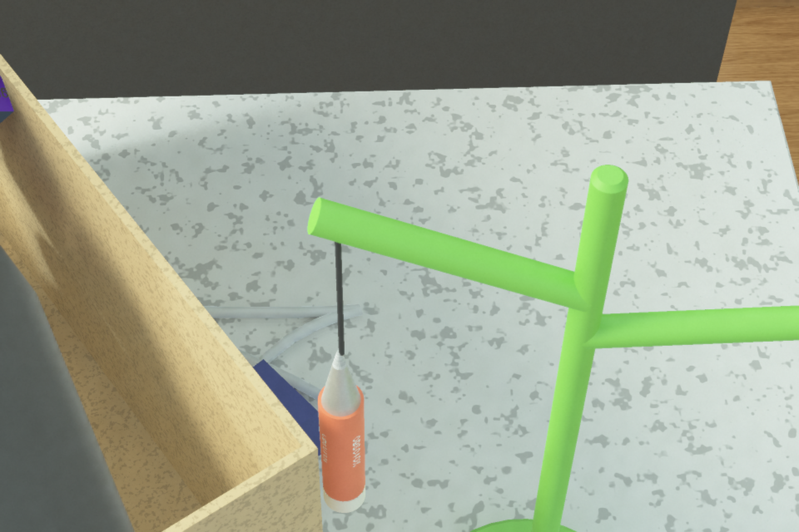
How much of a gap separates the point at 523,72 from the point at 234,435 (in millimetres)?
593

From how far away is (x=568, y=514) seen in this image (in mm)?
840

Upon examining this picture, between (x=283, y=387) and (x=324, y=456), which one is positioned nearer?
(x=324, y=456)

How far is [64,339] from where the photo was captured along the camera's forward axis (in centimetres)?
90.3

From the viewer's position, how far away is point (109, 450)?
85.8 centimetres

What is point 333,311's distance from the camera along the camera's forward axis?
914mm

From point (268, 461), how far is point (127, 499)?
0.199 metres

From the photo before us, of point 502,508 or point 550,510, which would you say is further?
point 502,508

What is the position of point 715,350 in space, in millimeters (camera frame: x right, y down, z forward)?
(186, 50, 907)

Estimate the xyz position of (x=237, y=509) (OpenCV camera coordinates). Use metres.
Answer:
(-0.063, 0.096, 0.603)

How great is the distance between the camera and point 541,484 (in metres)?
0.675

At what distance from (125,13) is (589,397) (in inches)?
19.10

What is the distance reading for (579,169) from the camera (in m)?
0.992

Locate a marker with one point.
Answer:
[342,439]

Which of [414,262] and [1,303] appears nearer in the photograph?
[1,303]

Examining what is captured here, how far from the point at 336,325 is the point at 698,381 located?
0.704 feet

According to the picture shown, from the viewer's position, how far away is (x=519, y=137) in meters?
1.008

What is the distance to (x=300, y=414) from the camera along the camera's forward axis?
82.4cm
